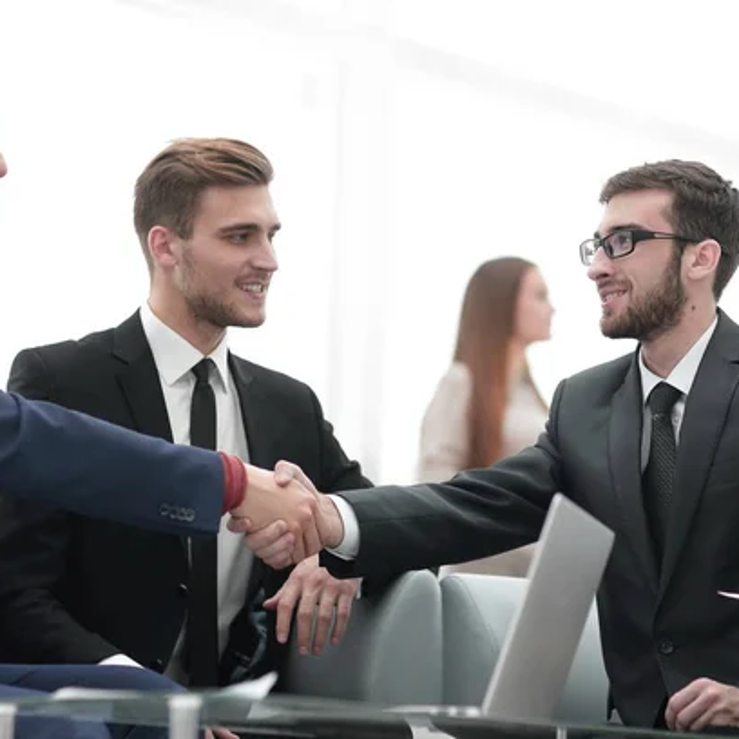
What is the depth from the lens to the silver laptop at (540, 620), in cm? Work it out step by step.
Opposite edges: (587, 512), (516, 719)
Actual size across the view ≈ 26.7 cm
Size in the image = √((587 − 516)² + (719 − 512)²) = 219 px
Focal length ≈ 1520 px
Depth = focal length × actual size ÷ size in the image = 1520 × 26.7 ÷ 219 = 185.3 cm
